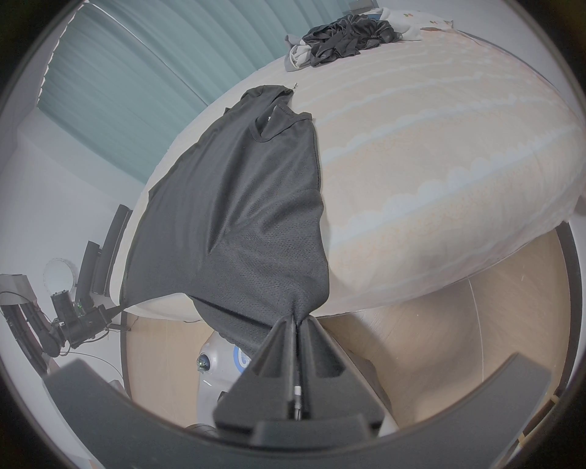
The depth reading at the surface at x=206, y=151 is 31.8 centimeters.
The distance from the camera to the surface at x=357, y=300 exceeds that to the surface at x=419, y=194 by 3.7 centimeters.
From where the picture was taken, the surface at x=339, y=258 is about 10.8 centimeters away.
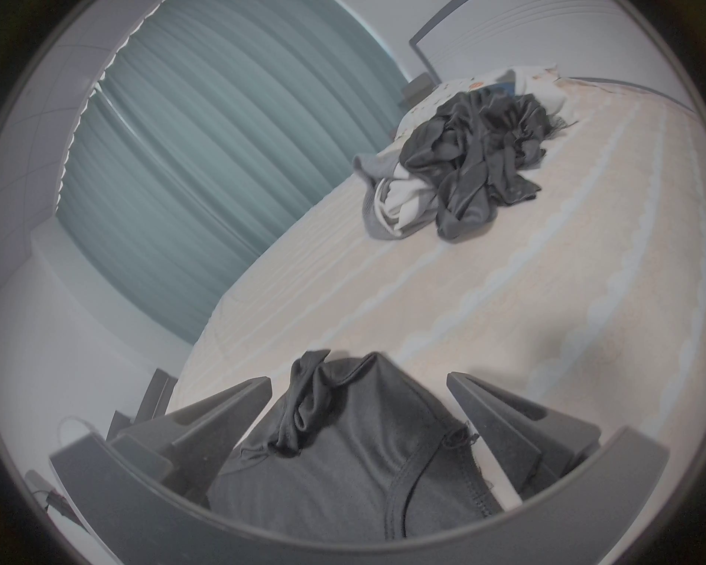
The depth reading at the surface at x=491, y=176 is 16.1 centimeters.
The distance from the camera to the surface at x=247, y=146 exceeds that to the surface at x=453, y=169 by 83.8 centimeters.
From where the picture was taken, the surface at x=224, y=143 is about 96.6 centimeters away.
